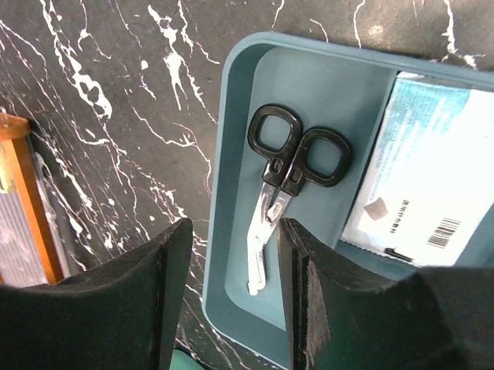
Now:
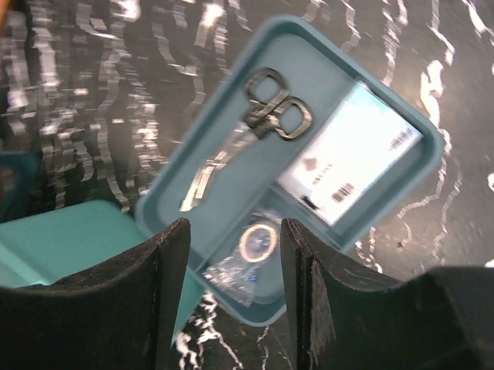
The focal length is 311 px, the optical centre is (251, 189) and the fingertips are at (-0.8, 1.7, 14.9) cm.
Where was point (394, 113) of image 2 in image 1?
[482, 93]
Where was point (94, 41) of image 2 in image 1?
[94, 151]
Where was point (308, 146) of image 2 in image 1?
[365, 185]
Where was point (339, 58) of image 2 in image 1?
[348, 59]
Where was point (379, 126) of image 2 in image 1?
[464, 124]
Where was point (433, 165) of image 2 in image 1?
out of view
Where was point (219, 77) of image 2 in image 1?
[214, 135]
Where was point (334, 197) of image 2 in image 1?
[433, 242]
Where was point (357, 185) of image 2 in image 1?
[464, 218]
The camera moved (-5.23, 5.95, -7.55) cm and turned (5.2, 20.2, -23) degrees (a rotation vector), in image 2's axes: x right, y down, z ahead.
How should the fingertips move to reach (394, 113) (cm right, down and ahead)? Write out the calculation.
Match in image 1: (482, 93)
Lens distortion: small
Without the rotation = (482, 93) rotated by (-5.2, -20.2, 23) degrees = (353, 197)
Disparity in y = 197 - 113 = 84 px
Pixels from centre = 197 - 189 = 8 px
Depth = (focal length · move down - pixels from centre · move ahead) / disparity = (311 · 5.95 - 8 · (-7.55)) / 84 = (1850.45 - (-60.4)) / 84 = 1910.85 / 84 = 22.7 cm
Right of the camera ≈ 10.6 cm
Down from the camera ≈ -5.6 cm
Offset = (right, down, depth) - fingertips = (10.6, -5.6, 22.7) - (-0.8, 1.7, 14.9) = (11.4, -7.3, 7.8) cm
Between the fingers? no
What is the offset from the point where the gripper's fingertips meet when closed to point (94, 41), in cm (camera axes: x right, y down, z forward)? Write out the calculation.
Match in image 1: (94, 151)
Lens distortion: small
Without the rotation = (94, 151) rotated by (-5.2, -20.2, 23) degrees = (-40, 73)
Disparity in x = -40 - 94 = -134 px
Pixels from centre = -40 - 251 = -291 px
Depth = (focal length · move right - pixels from centre · move ahead) / disparity = (311 · (-5.23) - (-291) · (-7.55)) / (-134) = (-1626.53 - 2197.05) / (-134) = -3823.58 / (-134) = 28.5 cm
Right of the camera ≈ -14.6 cm
Down from the camera ≈ -13.8 cm
Offset = (right, down, depth) - fingertips = (-14.6, -13.8, 28.5) - (-0.8, 1.7, 14.9) = (-13.8, -15.5, 13.6) cm
Between the fingers? no
